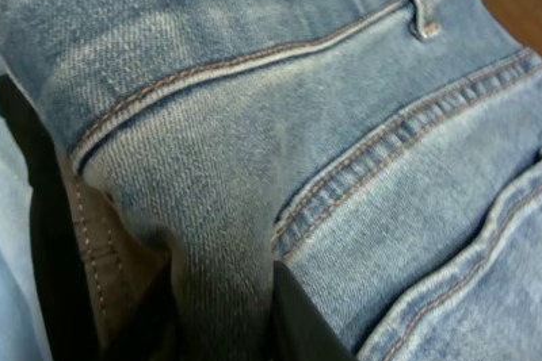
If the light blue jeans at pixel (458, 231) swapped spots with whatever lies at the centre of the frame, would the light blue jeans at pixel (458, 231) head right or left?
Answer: left
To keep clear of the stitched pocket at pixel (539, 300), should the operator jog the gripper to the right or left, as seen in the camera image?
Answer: left
